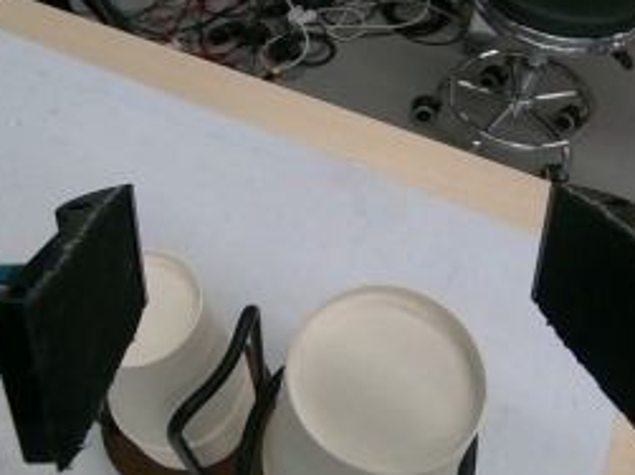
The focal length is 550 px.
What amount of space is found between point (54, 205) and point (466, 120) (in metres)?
1.137

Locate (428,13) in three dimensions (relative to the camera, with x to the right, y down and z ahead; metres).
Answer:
(0.338, -0.684, 1.701)

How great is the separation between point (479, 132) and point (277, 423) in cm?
128.2

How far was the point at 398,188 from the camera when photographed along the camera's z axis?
1.407ft

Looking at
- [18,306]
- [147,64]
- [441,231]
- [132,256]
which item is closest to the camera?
[18,306]

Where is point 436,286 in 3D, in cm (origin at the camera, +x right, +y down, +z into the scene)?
(8.1, 3.4, 38.1)

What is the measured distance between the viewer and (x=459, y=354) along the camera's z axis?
0.148 m

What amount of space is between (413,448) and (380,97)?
4.788 feet

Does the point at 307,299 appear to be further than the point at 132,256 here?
Yes

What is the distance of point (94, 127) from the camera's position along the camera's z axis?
1.536 feet

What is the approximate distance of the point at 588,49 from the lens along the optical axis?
0.972 m

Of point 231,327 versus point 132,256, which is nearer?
point 132,256

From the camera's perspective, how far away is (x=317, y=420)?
0.443ft

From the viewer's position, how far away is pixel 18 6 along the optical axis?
0.593 meters

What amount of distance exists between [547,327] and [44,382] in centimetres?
35.2

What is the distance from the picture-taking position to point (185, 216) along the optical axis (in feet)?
1.364

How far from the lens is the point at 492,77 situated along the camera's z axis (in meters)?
1.505

